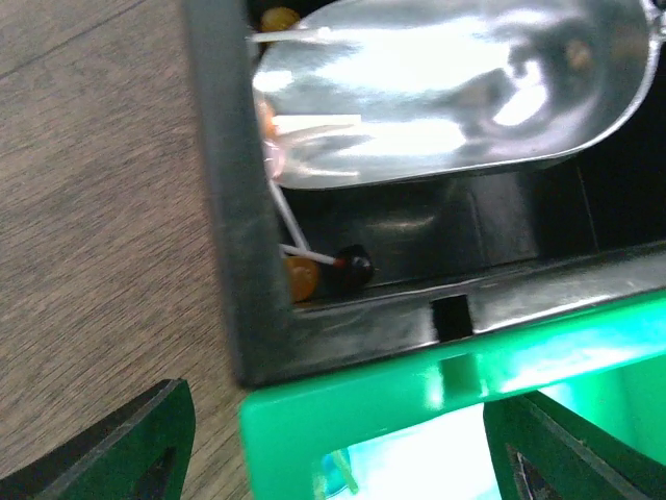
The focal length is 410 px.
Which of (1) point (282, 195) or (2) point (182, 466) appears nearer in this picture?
(2) point (182, 466)

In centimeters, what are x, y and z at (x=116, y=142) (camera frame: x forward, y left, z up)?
(12.9, 7.1, 3.6)

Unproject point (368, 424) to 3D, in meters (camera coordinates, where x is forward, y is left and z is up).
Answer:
(0.062, -0.005, -0.026)

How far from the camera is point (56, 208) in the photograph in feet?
0.401

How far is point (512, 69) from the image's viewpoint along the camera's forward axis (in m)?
0.119

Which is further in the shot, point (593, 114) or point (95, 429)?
point (593, 114)

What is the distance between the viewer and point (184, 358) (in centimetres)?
12.7

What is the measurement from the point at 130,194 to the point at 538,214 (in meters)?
0.155

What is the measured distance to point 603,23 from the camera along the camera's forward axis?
0.356 feet

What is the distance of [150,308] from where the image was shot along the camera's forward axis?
0.414 feet

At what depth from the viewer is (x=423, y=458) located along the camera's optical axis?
141 millimetres

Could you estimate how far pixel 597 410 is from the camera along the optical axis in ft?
0.542

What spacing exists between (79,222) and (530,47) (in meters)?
0.145

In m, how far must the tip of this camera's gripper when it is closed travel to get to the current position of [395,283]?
0.061

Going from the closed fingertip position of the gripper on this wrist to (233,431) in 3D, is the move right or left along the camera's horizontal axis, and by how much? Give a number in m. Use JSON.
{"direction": "left", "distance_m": 0.033}

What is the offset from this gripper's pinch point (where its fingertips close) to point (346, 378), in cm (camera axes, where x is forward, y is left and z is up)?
(-3.2, -0.1, 1.5)

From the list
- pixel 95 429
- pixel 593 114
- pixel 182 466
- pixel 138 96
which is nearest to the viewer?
pixel 95 429

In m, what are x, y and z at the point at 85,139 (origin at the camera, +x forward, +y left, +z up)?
(0.127, 0.079, 0.036)

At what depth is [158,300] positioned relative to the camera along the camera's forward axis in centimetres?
12.7

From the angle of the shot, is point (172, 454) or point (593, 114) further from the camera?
point (593, 114)

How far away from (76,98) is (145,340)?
79 mm

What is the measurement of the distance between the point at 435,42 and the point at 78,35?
0.372 ft

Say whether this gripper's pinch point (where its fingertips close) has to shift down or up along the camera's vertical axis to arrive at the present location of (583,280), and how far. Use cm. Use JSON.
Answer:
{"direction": "up", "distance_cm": 2.9}

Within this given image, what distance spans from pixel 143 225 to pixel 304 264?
0.053 meters

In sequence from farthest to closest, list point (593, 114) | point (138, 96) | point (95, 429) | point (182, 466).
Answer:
point (138, 96)
point (593, 114)
point (182, 466)
point (95, 429)

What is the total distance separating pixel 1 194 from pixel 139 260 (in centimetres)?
4.3

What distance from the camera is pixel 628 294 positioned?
0.256 feet
